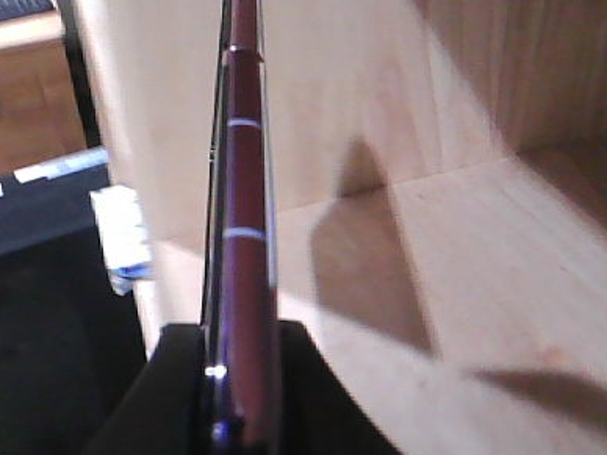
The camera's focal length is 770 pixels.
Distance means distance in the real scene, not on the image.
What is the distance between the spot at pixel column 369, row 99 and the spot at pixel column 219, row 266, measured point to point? 292 mm
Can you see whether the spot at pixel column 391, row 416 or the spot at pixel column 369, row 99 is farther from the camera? the spot at pixel column 369, row 99
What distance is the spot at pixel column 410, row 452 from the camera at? 283 mm
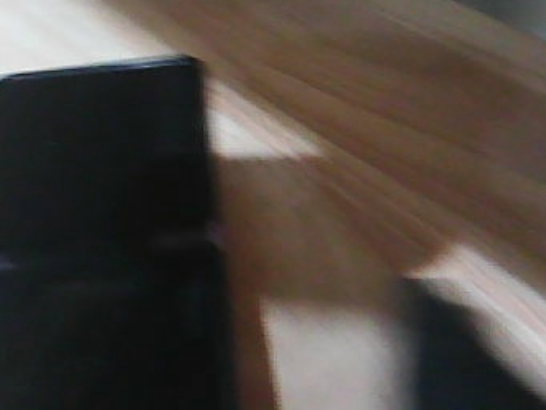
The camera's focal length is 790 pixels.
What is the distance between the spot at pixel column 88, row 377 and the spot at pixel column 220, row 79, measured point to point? 206 mm
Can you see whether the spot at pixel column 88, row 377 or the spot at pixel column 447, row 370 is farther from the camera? the spot at pixel column 447, row 370
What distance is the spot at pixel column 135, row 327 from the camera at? 215 mm
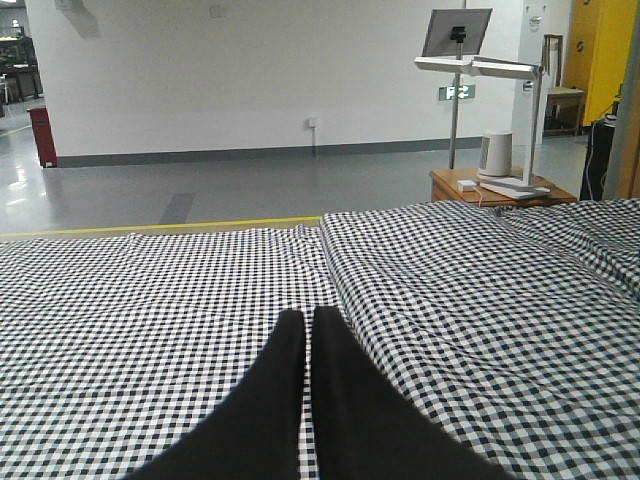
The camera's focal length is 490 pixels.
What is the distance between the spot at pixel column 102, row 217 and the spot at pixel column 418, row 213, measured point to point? 2516 mm
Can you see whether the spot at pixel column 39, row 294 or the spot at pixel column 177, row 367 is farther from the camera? the spot at pixel column 39, row 294
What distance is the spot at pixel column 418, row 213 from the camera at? 1387 mm
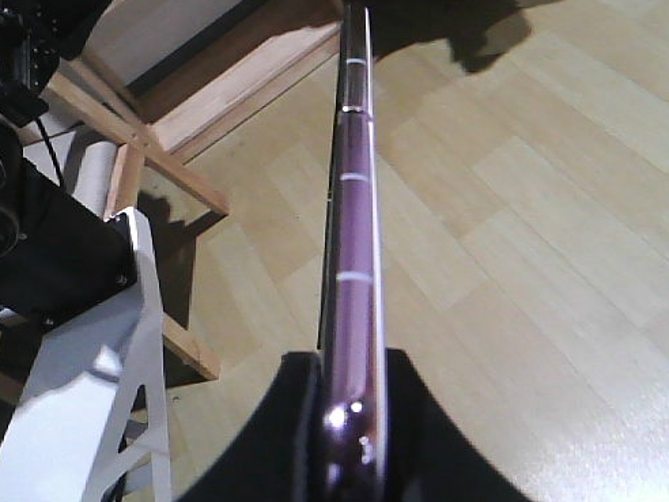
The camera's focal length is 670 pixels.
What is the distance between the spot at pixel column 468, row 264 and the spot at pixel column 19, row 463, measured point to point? 927 mm
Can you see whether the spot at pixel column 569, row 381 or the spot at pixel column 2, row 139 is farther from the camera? the spot at pixel column 569, row 381
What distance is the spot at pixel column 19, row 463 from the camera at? 553 mm
